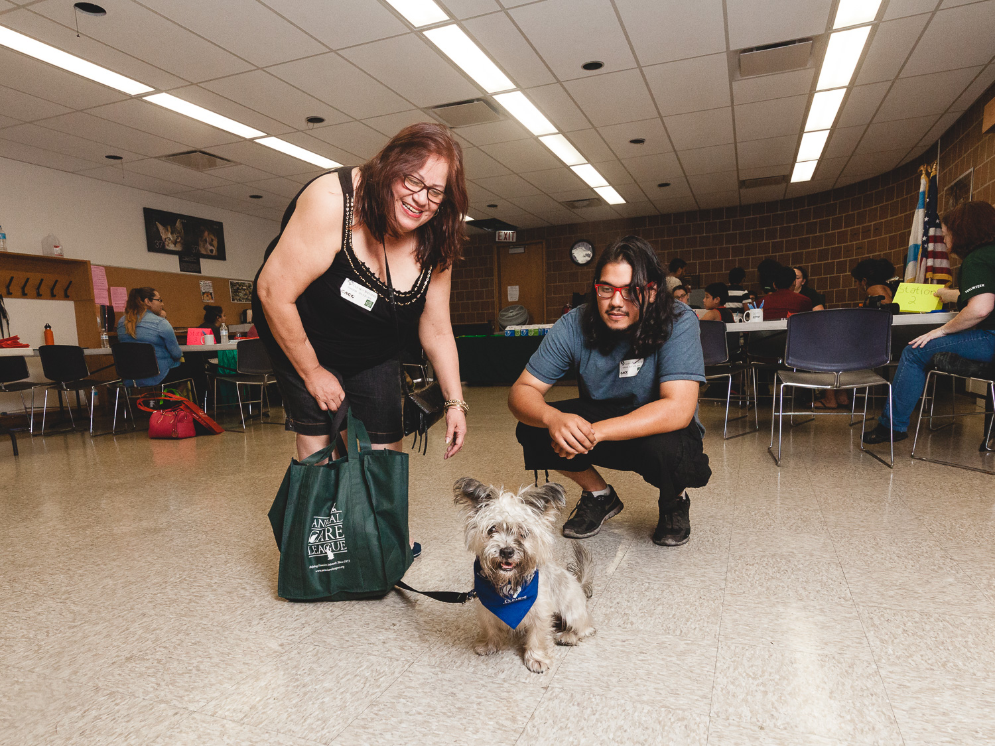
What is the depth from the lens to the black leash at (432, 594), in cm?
145.0
